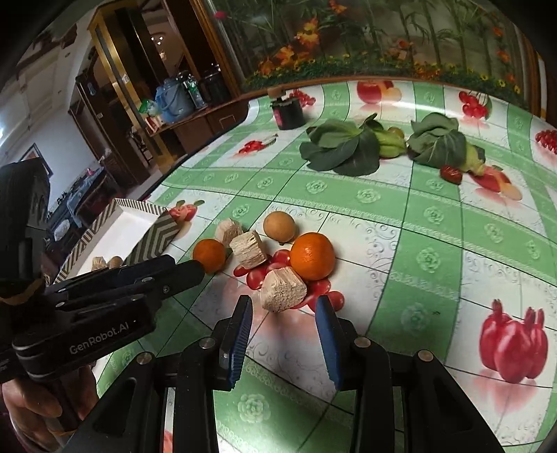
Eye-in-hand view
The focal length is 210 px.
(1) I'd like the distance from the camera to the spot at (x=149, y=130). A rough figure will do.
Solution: Looks like 151 centimeters.
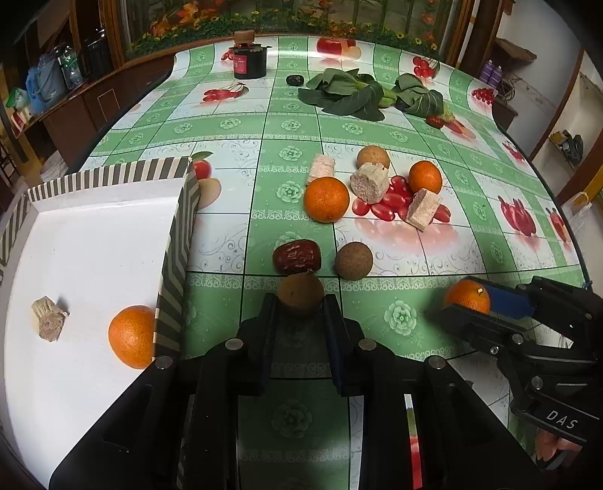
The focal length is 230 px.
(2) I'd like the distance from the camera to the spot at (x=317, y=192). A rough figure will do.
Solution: Looks like 14 centimeters.
